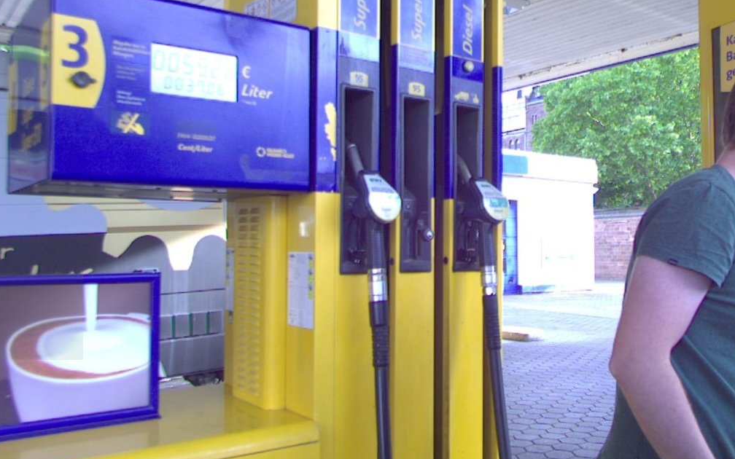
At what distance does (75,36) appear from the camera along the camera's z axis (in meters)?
1.37

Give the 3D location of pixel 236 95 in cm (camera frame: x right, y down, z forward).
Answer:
(-27, -28, 159)

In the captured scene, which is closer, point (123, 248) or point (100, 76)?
point (100, 76)

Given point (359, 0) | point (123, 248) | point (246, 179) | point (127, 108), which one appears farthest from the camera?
point (123, 248)

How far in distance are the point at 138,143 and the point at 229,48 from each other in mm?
288

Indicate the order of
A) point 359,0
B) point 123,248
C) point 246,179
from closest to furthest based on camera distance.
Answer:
1. point 246,179
2. point 359,0
3. point 123,248

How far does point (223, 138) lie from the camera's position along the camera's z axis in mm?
1315

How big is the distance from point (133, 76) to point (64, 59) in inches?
7.5

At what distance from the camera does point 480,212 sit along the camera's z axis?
170 cm

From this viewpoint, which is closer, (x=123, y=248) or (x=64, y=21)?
(x=64, y=21)

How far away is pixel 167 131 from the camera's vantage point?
153cm

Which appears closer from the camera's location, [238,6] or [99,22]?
[99,22]

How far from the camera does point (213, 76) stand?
1333 mm

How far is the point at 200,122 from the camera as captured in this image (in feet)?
4.30

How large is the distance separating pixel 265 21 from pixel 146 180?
362mm

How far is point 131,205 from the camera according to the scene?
519 cm

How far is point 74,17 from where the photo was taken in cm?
141

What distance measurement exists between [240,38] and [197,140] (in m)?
0.23

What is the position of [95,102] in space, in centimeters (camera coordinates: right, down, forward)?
(-45, -21, 128)

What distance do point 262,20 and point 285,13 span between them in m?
0.06

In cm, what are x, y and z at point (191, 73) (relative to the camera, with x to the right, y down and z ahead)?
(-30, -26, 130)

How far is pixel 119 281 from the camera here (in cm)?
519

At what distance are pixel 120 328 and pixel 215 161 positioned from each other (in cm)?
393
